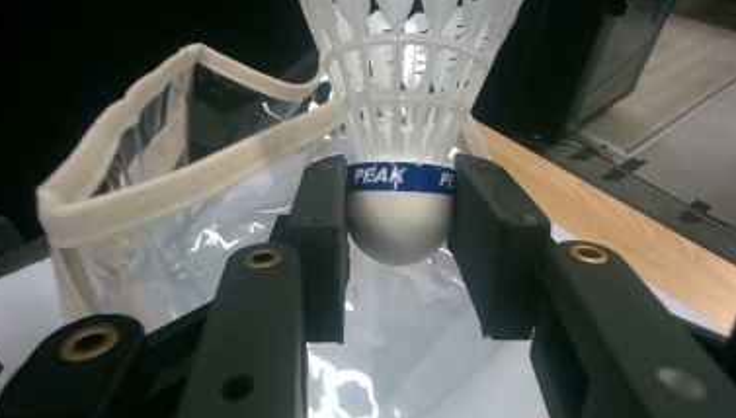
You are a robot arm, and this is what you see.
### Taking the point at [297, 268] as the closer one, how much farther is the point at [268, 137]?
6.0 cm.

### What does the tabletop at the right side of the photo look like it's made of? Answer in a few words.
Light brown wood

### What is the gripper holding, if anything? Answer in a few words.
A white shuttlecock

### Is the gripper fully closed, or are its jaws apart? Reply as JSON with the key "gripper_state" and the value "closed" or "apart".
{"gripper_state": "apart"}

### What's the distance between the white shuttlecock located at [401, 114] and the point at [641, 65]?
211.6 cm.

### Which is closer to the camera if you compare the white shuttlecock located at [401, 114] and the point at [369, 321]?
The white shuttlecock located at [401, 114].

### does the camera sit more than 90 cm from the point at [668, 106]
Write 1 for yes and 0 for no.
1

